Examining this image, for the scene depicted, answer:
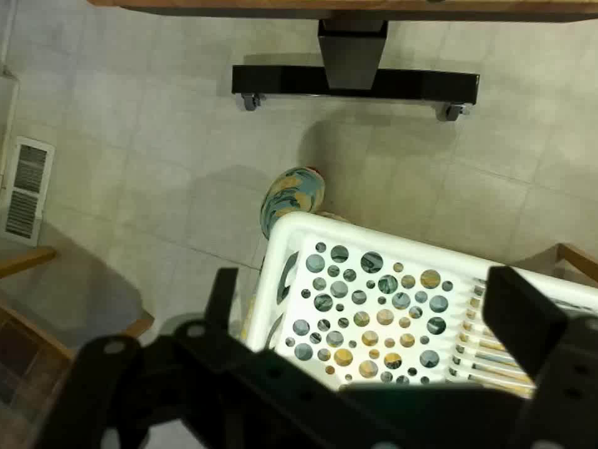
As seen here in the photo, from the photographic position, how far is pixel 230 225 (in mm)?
1364

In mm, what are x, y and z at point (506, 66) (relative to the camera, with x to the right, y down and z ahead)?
(553, -422, 1250)

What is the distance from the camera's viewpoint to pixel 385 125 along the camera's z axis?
1.29 metres

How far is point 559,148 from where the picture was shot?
49.55 inches

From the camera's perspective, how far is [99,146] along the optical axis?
138.9cm

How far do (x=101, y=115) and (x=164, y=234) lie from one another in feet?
1.35

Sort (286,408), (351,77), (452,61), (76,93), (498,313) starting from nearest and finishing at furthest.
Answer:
(286,408), (498,313), (351,77), (452,61), (76,93)

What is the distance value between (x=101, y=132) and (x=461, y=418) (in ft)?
4.85

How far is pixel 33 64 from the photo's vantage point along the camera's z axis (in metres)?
1.38

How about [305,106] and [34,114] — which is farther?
[34,114]

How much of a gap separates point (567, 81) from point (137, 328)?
4.513 feet

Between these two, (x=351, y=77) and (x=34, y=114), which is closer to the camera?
(x=351, y=77)

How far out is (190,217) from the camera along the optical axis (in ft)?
4.52

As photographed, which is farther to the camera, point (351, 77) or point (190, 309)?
point (190, 309)

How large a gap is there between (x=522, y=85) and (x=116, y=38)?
1155 mm

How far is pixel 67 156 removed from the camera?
1.41 meters

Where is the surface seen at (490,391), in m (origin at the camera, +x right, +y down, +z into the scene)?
(0.040, 0.035, 0.097)

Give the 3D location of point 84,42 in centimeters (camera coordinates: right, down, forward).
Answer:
(-64.7, -54.8, 135.7)

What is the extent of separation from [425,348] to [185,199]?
971 millimetres

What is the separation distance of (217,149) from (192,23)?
1.195 ft

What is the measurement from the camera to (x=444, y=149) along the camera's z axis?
1285 millimetres

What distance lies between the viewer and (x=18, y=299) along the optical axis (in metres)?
1.48

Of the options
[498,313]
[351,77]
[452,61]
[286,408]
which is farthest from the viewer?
[452,61]
